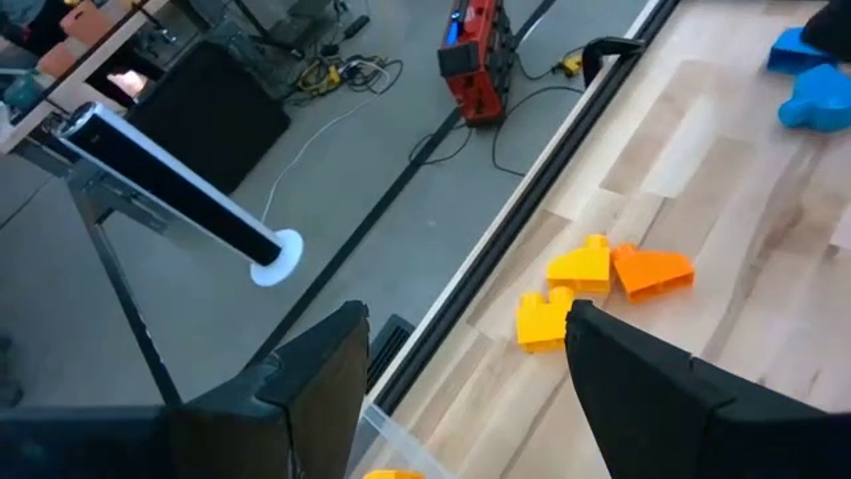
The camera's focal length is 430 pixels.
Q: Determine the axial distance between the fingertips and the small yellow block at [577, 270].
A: Around 316 mm
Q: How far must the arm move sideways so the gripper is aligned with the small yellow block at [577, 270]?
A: Right: 143 mm
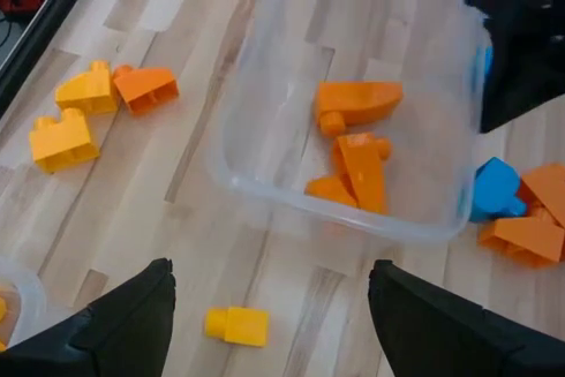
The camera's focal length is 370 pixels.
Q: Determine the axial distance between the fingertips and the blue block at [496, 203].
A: Around 260 mm
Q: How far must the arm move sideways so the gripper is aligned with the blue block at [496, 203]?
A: Right: 250 mm
